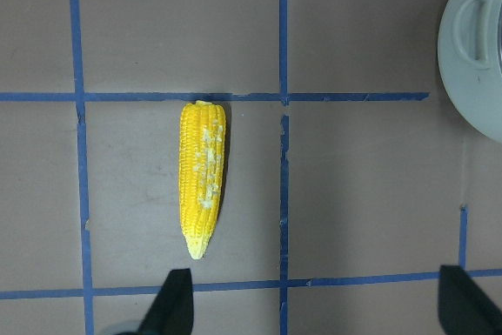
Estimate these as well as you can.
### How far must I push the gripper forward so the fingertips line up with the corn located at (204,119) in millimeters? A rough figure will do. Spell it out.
Two hundred ninety-two millimetres

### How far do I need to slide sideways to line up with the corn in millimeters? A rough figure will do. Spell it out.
Left by ninety-eight millimetres

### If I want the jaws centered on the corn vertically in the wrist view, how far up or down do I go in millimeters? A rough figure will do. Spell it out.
Up by forty-one millimetres

